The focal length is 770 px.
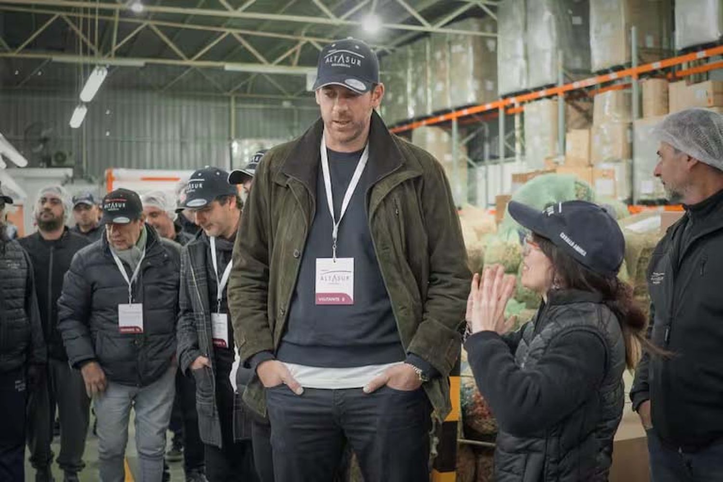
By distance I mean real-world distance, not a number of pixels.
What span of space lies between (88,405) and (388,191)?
320 cm

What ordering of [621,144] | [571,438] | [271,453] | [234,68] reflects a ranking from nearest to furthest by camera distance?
1. [571,438]
2. [271,453]
3. [621,144]
4. [234,68]

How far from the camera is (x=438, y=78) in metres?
11.0

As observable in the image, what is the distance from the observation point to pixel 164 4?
41.7 feet

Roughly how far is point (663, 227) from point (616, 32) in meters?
4.28

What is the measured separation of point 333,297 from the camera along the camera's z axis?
2.12 m

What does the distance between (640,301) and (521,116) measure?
259 inches

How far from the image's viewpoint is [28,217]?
472 inches

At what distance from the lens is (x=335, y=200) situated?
2.21 metres

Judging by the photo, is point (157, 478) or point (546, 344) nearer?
point (546, 344)

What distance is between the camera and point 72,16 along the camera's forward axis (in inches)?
538

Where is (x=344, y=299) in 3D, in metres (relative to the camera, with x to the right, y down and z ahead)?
(-0.05, 0.16, 2.12)

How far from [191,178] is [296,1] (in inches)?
377

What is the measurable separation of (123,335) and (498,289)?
2283 mm

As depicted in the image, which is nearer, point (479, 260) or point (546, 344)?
point (546, 344)

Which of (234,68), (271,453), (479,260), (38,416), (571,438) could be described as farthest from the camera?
(234,68)

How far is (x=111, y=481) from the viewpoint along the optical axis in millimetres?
3600

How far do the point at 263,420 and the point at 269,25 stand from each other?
12.4 m

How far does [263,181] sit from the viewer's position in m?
2.29

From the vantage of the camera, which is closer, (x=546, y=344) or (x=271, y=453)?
(x=546, y=344)

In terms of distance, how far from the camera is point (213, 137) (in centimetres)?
1908

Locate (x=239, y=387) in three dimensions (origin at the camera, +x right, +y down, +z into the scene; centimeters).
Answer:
(-46, 56, 292)

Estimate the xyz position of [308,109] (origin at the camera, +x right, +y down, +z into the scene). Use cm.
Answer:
(-134, -334, 1962)
